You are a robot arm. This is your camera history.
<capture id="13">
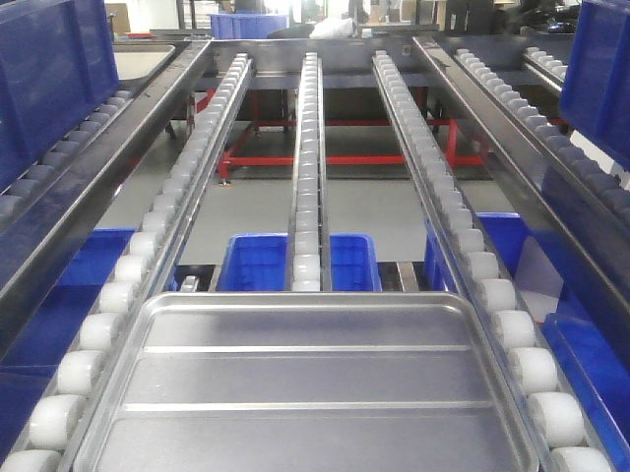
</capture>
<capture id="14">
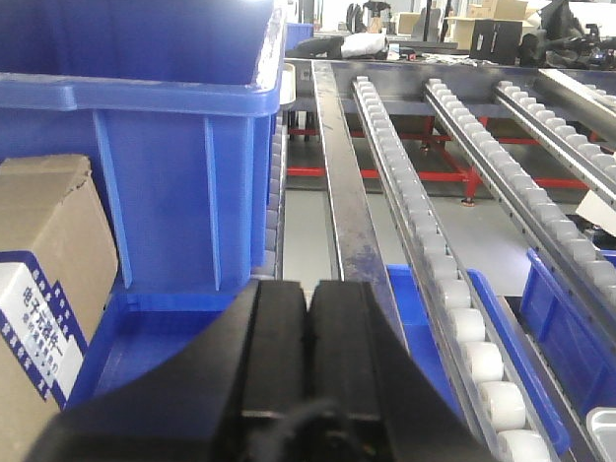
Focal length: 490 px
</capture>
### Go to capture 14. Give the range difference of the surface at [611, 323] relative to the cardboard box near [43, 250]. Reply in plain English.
Depth-wise, the surface at [611, 323] exceeds the cardboard box near [43, 250] by 15.7 centimeters.

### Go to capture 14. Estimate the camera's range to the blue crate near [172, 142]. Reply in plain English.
The distance from the camera to the blue crate near [172, 142] is 30.7 centimeters.

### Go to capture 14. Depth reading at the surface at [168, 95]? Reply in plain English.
Seen from the camera, the surface at [168, 95] lies at a depth of 27.6 centimeters.

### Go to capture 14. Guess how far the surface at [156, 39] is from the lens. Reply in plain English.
Seen from the camera, the surface at [156, 39] lies at a depth of 67.1 centimeters.

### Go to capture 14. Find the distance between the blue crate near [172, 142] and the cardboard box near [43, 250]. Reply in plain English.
The segment joining the blue crate near [172, 142] and the cardboard box near [43, 250] has a length of 9.9 centimeters.

